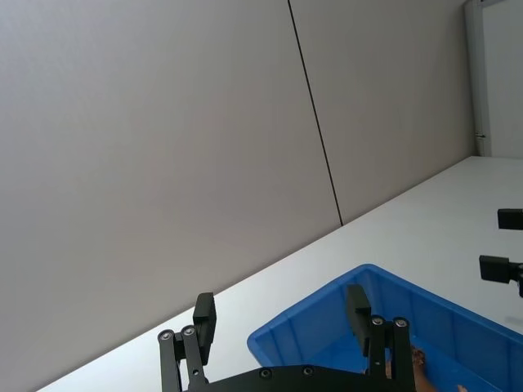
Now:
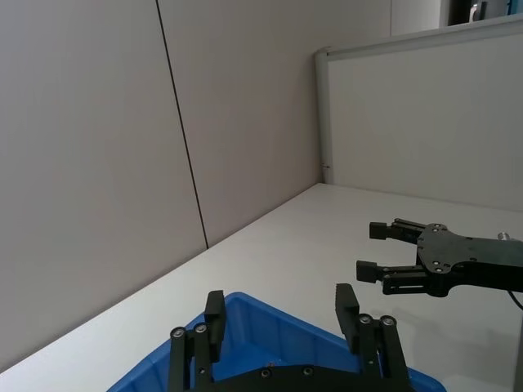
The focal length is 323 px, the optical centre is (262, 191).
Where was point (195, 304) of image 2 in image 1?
[329, 275]
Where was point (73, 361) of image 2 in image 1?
[228, 310]
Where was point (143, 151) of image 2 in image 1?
[278, 133]
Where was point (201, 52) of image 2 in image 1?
[328, 31]
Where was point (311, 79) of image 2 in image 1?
[459, 35]
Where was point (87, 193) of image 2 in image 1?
[234, 172]
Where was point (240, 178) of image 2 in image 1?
[375, 154]
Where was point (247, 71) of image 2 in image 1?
[378, 41]
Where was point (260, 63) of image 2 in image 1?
[393, 29]
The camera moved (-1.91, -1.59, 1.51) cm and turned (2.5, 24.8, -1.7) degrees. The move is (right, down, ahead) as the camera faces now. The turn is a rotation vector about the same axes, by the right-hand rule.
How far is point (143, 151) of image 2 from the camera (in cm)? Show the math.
Match in image 1: (278, 133)
Lens distortion: small
Corrected for the turn = (278, 133) rotated by (-2.5, -24.8, 1.7) degrees = (134, 142)
Parallax in x = 134 - 143 = -9 px, too small to triangulate
Depth by eye ~ 51.3 cm
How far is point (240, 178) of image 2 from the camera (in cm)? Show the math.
Match in image 1: (375, 154)
Lens distortion: small
Corrected for the turn = (375, 154) rotated by (-2.5, -24.8, 1.7) degrees = (231, 171)
Parallax in x = 231 - 240 = -9 px, too small to triangulate
Depth by eye ~ 69.3 cm
